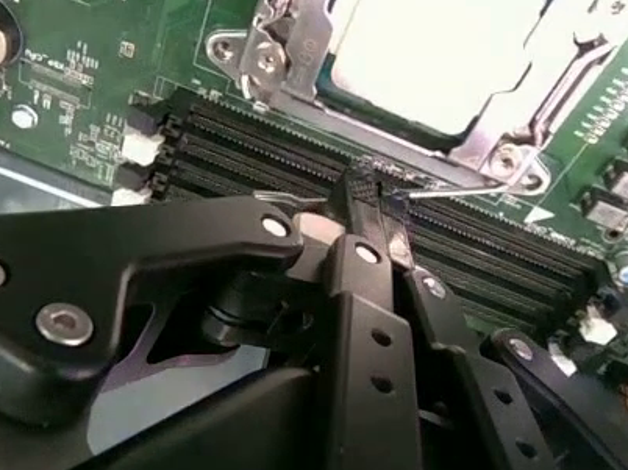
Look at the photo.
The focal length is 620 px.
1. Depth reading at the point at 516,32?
That's 147 millimetres.
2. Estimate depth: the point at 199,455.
I'd estimate 67 millimetres.
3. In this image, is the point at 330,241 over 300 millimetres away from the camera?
No
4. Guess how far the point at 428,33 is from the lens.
Roughly 149 millimetres from the viewpoint.
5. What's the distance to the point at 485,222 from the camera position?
Around 189 millimetres.
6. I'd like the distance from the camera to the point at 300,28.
Roughly 154 millimetres from the viewpoint.
